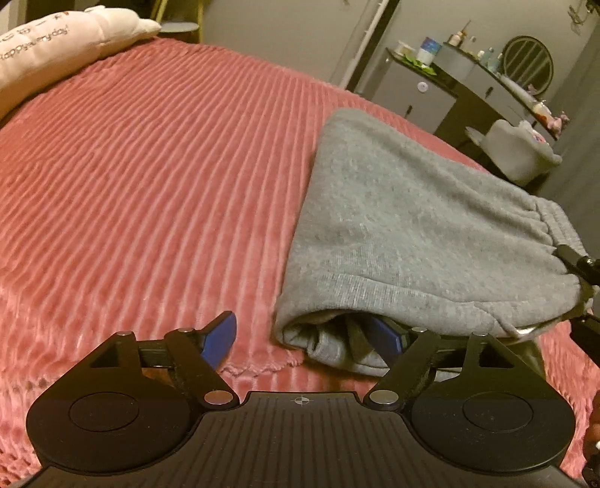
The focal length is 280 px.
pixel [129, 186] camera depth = 22.1 centimetres
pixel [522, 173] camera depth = 114.3 centimetres
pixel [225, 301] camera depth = 19.5 centimetres
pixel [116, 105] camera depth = 28.4 centimetres
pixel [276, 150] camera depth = 31.7 centimetres
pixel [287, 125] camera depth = 36.0 centimetres
